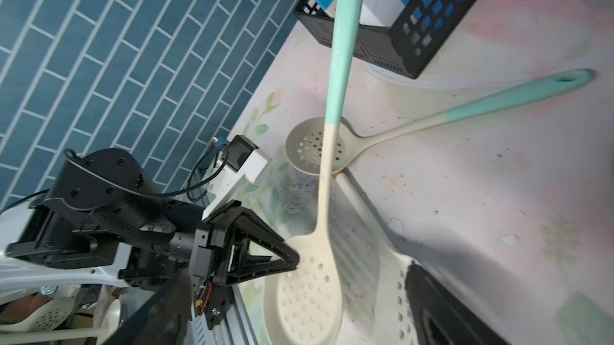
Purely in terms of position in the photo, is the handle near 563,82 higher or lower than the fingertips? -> higher
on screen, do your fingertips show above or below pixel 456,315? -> above
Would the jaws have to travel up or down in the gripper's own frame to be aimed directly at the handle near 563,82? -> up
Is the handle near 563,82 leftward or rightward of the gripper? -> right
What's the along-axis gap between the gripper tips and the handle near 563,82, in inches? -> 6.3
